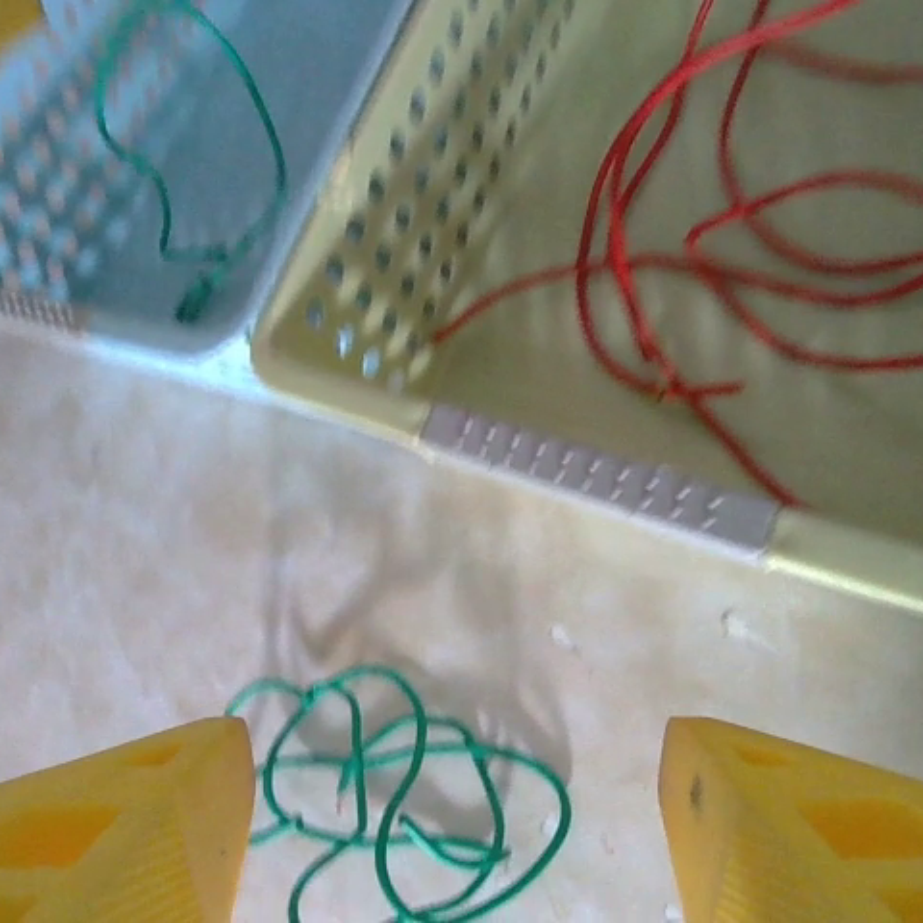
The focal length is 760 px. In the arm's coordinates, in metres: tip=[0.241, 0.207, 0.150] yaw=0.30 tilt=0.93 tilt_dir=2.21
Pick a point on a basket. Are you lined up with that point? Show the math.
Basket: at (458, 191)
Spot straight below the gripper: (654, 773)
Offset right in the image ≈ -0.038 m
Offset up in the image ≈ 0.186 m
Image right, in the arm's axes = (cos(yaw), sin(yaw)) = (cos(0.30), sin(0.30)) = (0.955, 0.296)
Image up, in the arm's axes = (-sin(yaw), cos(yaw)) = (-0.296, 0.955)
Move = offset right · image right + offset up · image up = -0.038 · (0.955, 0.296) + 0.186 · (-0.296, 0.955) = (-0.091, 0.166) m
Target = tip + move = (0.241, 0.207) + (-0.091, 0.166) = (0.150, 0.373) m
Length of the move = √((-0.091)² + 0.166²) = 0.189 m
Lined up (within 0.02 m)? 0.189 ≥ 0.02, so no
